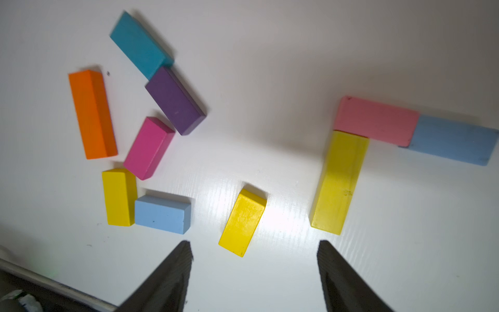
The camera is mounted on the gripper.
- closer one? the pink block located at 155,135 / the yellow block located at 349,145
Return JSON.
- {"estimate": "yellow block"}
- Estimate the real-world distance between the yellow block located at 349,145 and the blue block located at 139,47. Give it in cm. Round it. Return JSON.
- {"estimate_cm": 22}
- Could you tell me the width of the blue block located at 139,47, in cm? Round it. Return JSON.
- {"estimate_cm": 3}
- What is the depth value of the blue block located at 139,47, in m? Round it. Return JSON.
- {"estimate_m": 0.18}
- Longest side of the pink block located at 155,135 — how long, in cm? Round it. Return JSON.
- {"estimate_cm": 6}
